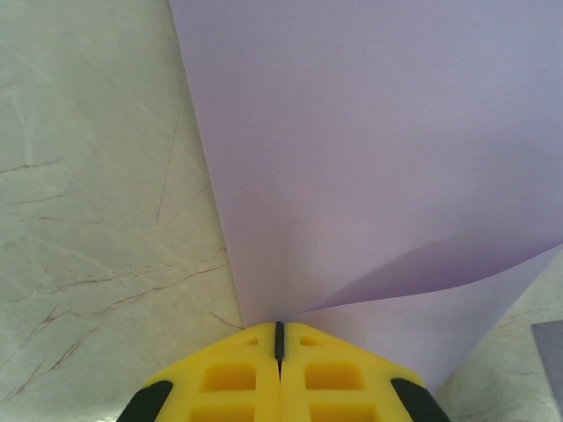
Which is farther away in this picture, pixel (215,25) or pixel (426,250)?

Pixel (426,250)

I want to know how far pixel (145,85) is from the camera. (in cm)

6.6 cm

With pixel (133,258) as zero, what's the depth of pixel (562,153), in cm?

2.8 cm

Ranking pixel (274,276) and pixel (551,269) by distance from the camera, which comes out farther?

Pixel (551,269)

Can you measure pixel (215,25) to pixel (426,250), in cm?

7.9 cm

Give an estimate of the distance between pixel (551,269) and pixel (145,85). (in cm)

14.2 cm

